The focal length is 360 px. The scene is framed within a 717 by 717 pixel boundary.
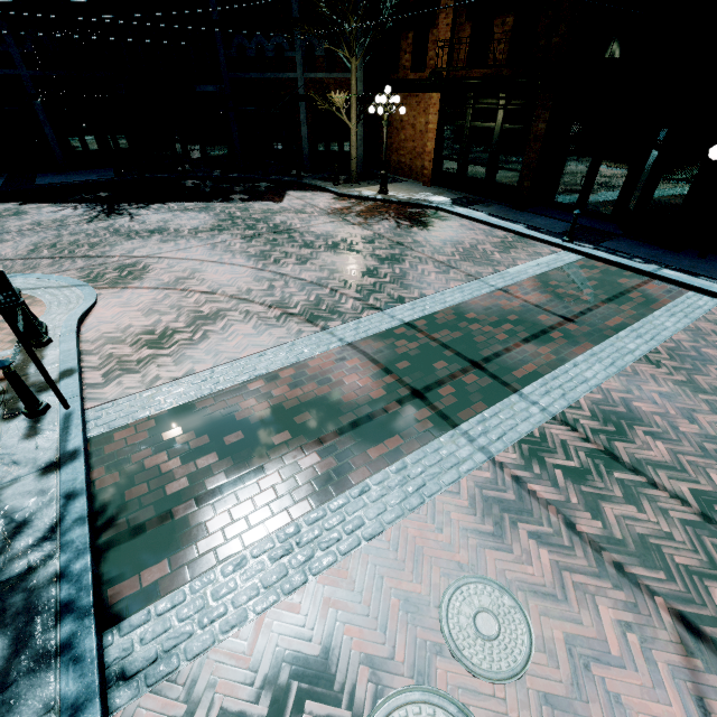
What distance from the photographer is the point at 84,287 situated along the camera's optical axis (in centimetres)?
817

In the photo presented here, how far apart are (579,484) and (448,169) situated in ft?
50.0

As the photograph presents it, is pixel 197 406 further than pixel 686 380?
No

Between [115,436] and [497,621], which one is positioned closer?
[497,621]

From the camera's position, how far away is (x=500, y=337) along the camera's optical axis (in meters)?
6.67

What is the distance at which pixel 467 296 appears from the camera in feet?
26.3

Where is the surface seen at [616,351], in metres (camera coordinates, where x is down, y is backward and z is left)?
(-0.13, -6.34, -4.57)

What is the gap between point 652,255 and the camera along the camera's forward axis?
970 centimetres

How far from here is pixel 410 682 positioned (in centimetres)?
277

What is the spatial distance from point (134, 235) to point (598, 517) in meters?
13.4

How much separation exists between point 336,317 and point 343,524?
14.1 feet

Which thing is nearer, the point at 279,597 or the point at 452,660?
the point at 452,660

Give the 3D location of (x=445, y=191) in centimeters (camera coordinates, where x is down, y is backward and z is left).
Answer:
(-744, -1593, -386)

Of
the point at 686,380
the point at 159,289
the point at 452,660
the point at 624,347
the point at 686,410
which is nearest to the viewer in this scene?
the point at 452,660

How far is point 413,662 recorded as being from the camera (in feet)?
9.43

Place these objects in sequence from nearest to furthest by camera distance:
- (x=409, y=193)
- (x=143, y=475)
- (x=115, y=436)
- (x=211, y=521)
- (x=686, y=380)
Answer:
(x=211, y=521) < (x=143, y=475) < (x=115, y=436) < (x=686, y=380) < (x=409, y=193)

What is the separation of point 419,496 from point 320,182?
55.4 ft

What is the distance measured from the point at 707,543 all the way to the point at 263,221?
13.2m

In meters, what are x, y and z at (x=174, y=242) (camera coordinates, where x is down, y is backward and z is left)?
(-3.50, -10.84, 5.57)

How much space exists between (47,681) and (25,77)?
80.8 feet

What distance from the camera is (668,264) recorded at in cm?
920

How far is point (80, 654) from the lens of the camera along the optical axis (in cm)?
278

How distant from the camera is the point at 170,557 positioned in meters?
3.50
